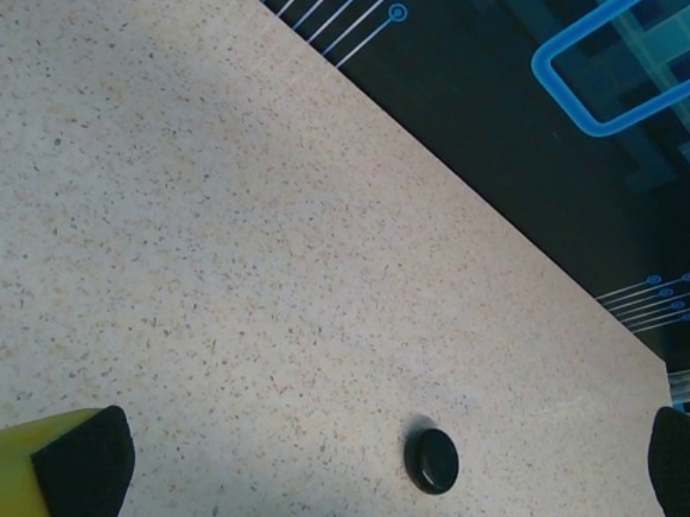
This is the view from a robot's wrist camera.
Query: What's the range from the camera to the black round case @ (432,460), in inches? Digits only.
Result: 16.4
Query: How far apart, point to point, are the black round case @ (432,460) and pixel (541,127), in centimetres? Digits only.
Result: 35.0
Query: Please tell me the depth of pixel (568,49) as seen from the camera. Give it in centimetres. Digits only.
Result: 47.8
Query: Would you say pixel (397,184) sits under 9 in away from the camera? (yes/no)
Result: No.
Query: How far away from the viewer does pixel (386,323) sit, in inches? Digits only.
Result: 18.2
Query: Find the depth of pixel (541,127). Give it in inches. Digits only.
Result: 21.7
